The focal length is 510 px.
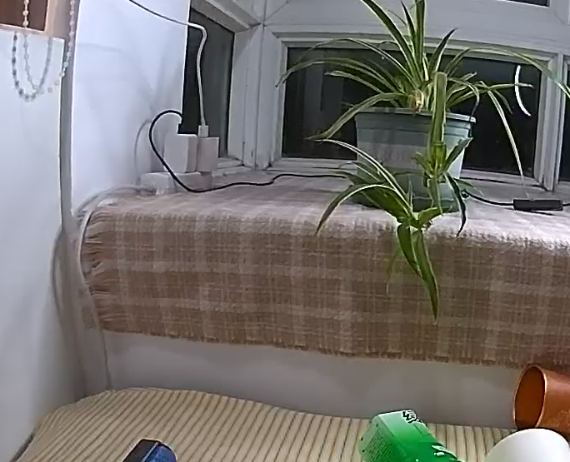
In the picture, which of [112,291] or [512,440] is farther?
[112,291]

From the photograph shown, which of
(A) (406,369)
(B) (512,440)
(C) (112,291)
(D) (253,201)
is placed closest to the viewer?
(B) (512,440)

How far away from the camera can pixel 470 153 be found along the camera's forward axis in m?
1.21

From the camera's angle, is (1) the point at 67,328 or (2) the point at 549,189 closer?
(1) the point at 67,328

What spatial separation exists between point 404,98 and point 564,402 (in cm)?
37.9

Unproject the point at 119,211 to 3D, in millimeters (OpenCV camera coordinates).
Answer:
(-183, -25, 546)

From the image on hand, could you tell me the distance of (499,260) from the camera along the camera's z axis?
45.3 cm

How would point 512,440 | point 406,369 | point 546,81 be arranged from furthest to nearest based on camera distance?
point 546,81 → point 406,369 → point 512,440

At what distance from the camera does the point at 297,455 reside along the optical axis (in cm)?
42.6

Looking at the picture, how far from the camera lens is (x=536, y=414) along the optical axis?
1.430ft

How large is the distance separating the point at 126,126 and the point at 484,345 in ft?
1.72

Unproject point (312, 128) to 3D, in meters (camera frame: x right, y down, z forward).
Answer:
(0.066, -0.264, 1.307)

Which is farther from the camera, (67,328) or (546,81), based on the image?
(546,81)

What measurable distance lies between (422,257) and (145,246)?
291mm

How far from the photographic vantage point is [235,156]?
1.25m

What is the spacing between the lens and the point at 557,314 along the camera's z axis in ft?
1.46

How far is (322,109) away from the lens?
51.00 inches

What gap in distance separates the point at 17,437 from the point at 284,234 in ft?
1.18

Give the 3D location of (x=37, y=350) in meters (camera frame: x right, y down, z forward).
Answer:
(-0.281, 0.120, 0.517)

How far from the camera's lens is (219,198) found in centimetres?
64.0

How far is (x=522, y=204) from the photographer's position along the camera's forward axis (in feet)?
2.10

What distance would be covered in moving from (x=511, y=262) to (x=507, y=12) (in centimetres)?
91.1

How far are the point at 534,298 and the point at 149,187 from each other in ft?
1.65
